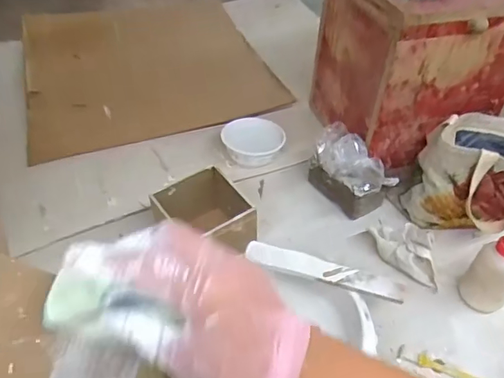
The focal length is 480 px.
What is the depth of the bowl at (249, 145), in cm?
88.0
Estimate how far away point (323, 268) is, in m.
0.604
